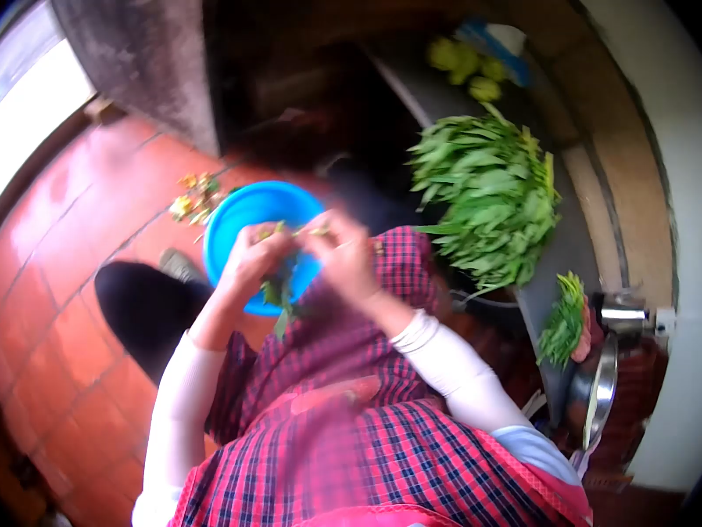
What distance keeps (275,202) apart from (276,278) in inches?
10.12

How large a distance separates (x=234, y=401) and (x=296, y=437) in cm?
17.4

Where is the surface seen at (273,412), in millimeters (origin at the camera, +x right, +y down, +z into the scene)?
(-103, 200, 313)

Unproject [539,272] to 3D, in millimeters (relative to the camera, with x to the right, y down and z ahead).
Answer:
(380, 18, 450)

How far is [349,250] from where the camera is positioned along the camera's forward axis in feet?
1.014

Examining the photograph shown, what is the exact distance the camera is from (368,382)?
324 mm

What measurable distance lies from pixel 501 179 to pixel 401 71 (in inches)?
12.60

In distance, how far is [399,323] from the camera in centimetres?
33.0

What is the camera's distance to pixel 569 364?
1.695ft

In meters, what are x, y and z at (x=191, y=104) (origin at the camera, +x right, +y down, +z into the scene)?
(-0.326, -0.330, 0.415)

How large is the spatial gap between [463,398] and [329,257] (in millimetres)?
254

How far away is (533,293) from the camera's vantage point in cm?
45.1

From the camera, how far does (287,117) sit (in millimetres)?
780

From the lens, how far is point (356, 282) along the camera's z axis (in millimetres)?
311

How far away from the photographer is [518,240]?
0.348 metres

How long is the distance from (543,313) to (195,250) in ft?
2.957

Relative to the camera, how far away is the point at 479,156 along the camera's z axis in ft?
1.122
